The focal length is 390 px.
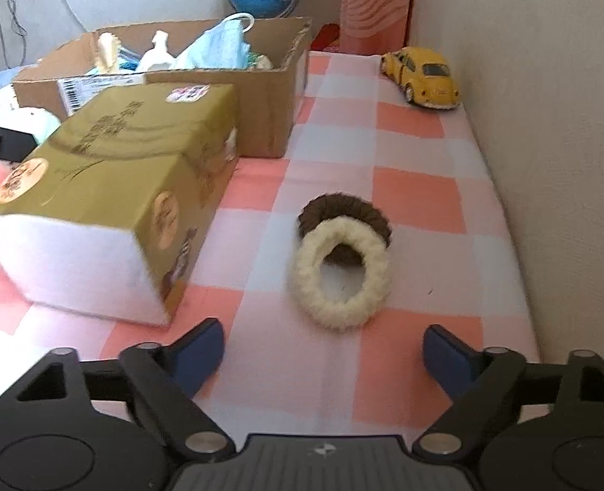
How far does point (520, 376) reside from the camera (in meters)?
0.08

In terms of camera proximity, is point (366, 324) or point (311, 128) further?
point (311, 128)

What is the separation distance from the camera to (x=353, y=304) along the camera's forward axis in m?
0.16

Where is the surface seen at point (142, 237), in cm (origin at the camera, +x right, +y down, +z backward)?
(-5.7, -0.3, -13.5)

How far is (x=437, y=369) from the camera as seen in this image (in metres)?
0.12

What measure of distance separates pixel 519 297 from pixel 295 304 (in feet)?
0.37

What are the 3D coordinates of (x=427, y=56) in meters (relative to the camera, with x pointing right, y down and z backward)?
(0.117, -0.178, -0.333)

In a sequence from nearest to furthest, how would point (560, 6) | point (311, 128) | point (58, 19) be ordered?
point (560, 6) < point (311, 128) < point (58, 19)

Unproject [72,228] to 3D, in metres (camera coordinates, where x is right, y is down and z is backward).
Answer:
(-0.085, -0.006, -0.131)

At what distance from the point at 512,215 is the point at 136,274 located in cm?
20.9

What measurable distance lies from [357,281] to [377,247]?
2.6 cm

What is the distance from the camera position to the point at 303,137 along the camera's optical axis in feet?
0.94

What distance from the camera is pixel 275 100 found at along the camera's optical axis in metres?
0.23

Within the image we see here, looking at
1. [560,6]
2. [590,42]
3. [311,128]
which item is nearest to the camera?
[590,42]

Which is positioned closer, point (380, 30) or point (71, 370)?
point (71, 370)

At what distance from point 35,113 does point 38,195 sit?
97mm

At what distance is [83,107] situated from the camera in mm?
202

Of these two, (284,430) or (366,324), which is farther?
(366,324)

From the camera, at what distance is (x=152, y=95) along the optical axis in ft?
0.68

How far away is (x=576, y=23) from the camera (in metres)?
0.14

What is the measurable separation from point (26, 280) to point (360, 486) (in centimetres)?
18.3

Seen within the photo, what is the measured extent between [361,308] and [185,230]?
8.5cm

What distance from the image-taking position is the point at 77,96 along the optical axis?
0.776ft
